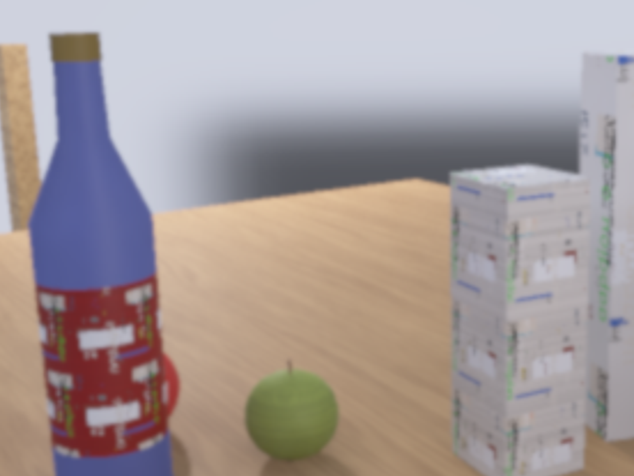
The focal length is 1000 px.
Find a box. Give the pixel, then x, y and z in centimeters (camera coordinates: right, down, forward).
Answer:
(520, 320), at (13.0, 5.3, 62.8)

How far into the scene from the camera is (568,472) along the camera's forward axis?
668mm

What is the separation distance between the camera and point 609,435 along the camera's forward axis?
0.713 meters

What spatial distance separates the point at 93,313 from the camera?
0.618 m

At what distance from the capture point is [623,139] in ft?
2.188

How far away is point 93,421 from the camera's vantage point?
0.633 m

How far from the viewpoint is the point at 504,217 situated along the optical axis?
61.2cm

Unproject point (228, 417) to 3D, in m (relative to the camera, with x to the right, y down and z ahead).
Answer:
(-0.070, 0.142, 0.796)

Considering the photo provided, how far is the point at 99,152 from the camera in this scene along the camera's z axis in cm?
62.0

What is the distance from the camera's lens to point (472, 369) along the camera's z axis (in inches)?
26.38
